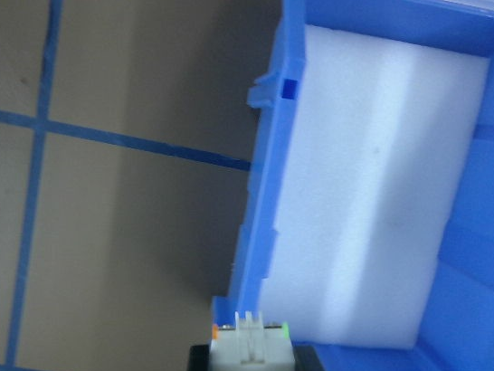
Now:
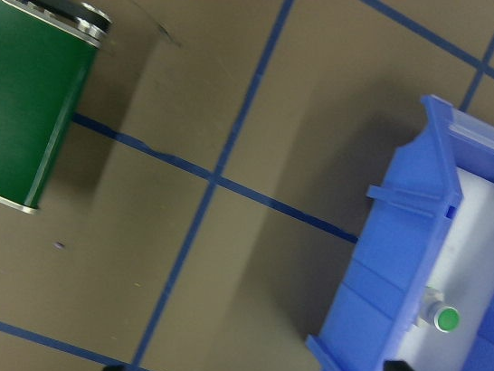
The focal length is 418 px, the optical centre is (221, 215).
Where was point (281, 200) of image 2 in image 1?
[136, 134]
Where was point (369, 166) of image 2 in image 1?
[243, 68]
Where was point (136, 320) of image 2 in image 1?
out of view
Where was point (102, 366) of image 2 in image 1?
out of view
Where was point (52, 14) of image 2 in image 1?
out of view
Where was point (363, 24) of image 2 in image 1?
out of view
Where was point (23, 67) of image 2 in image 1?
out of view
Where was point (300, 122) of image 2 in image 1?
[133, 26]
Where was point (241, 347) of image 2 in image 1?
[135, 326]
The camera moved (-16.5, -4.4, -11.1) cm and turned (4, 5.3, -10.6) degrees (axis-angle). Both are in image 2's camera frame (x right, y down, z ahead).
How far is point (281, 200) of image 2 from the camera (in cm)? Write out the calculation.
Match in image 1: (136, 134)
Lens distortion: small
With the camera's turn undone = (136, 134) rotated by (-4, -5.3, 10.6) degrees = (110, 144)
Parallax in x = 110 − 281 = -171 px
Pixels from centre = 110 − 221 = -111 px
Depth = (focal length × move right − pixels from centre × move ahead) ÷ parallax = (418 × (-16.5) − (-111) × (-11.1)) ÷ (-171) = (-6897 − 1232.1) ÷ (-171) = -8129.1 ÷ (-171) = 47.5 cm
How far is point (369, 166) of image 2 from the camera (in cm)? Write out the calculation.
Match in image 1: (243, 68)
Lens distortion: small
With the camera's turn undone = (243, 68) rotated by (-4, -5.3, 10.6) degrees = (228, 103)
Parallax in x = 228 − 369 = -141 px
Pixels from centre = 228 − 221 = 7 px
Depth = (focal length × move right − pixels from centre × move ahead) ÷ parallax = (418 × (-16.5) − 7 × (-11.1)) ÷ (-141) = (-6897 − (-77.7)) ÷ (-141) = -6819.3 ÷ (-141) = 48.4 cm
